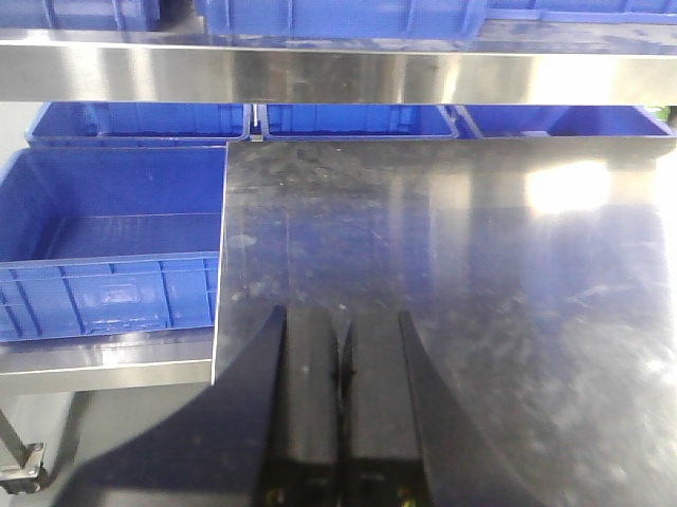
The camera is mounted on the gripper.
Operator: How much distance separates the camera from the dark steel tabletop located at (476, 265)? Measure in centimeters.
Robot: The dark steel tabletop located at (476, 265) has a depth from the camera of 43.6 centimeters.
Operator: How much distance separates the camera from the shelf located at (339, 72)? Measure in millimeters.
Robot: In camera coordinates, the shelf located at (339, 72) has a depth of 533 millimeters.
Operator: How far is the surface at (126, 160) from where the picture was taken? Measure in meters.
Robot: Seen from the camera, the surface at (126, 160) lies at a depth of 1.018 meters.
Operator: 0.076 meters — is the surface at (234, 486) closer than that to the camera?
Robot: yes
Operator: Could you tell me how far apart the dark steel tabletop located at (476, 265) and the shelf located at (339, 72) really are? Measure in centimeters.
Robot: The distance from the dark steel tabletop located at (476, 265) to the shelf located at (339, 72) is 24.1 centimeters.
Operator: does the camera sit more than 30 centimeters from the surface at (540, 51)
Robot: yes
